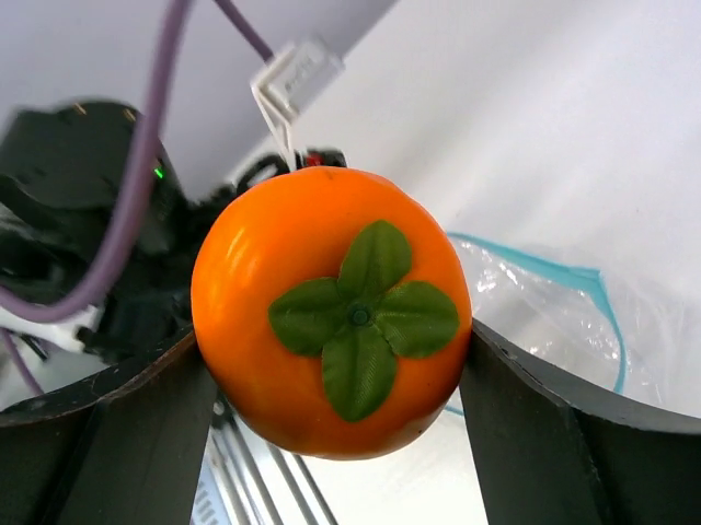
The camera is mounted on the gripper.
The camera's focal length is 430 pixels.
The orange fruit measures 7.3 centimeters across.
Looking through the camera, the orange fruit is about 10.7 centimeters away.
